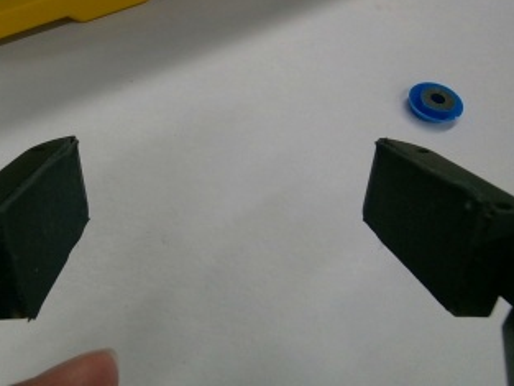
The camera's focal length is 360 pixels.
Width-wise, the blue disc at (x=435, y=104) comes in at 30 mm.
